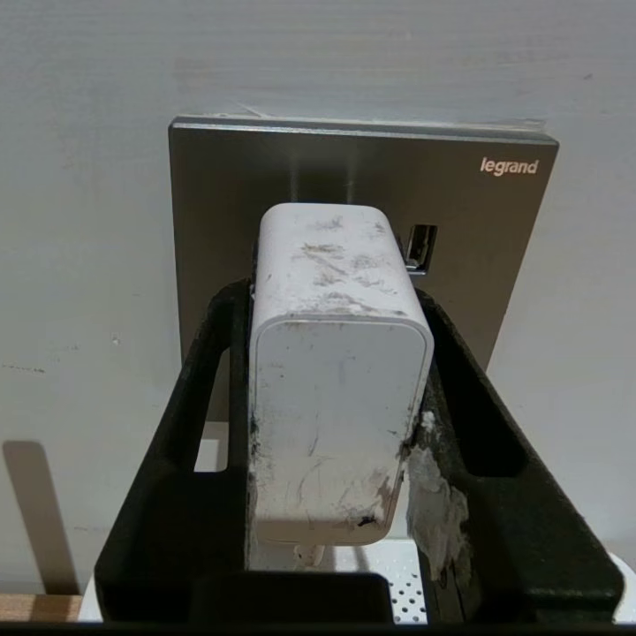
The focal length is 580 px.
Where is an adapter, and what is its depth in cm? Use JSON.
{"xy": [338, 372], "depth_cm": 9.9}
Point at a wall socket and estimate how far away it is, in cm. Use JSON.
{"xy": [484, 213], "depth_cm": 13.6}
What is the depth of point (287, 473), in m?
0.11
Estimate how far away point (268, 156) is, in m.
0.13
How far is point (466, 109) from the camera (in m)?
0.13
